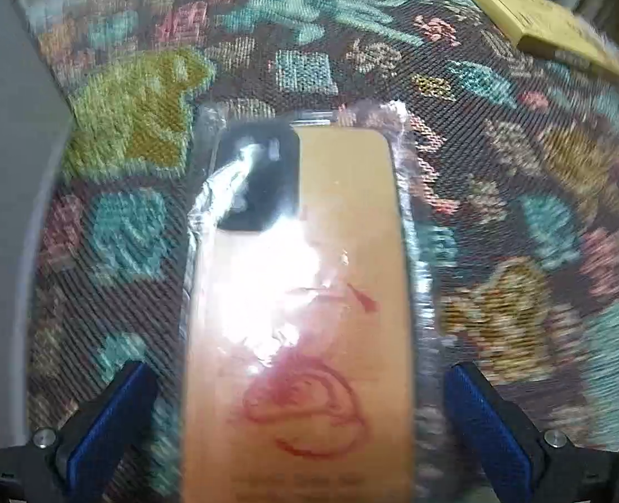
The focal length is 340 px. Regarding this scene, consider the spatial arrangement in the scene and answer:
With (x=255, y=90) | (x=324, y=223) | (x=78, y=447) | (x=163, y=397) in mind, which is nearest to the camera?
(x=78, y=447)

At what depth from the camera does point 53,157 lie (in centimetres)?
12.7

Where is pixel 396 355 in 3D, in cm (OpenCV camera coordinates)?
(2.9, 3.4, 10.7)

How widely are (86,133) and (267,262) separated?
0.127 meters

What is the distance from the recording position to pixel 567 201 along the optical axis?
0.151 meters

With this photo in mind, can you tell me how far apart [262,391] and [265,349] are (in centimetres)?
1.4

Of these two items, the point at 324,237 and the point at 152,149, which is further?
the point at 152,149

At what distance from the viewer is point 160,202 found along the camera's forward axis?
13.3cm

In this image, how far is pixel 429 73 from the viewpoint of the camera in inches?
7.08

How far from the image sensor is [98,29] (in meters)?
0.194

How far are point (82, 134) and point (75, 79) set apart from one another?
0.064m

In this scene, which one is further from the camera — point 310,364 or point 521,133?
point 521,133

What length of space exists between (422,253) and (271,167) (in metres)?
0.069

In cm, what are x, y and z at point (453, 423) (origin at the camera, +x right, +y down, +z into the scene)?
(5.3, 6.1, 10.6)

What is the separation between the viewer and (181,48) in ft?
0.583

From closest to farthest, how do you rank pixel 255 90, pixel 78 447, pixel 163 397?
pixel 78 447 → pixel 163 397 → pixel 255 90

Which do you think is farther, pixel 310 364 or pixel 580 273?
pixel 580 273

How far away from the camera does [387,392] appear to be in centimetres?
10.2

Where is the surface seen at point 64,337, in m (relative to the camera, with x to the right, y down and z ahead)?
(-0.096, 0.033, 0.107)

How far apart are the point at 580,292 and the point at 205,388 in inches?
6.72

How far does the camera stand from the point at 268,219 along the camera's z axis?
0.411 ft

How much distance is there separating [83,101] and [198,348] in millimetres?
164

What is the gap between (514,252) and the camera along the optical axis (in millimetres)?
135
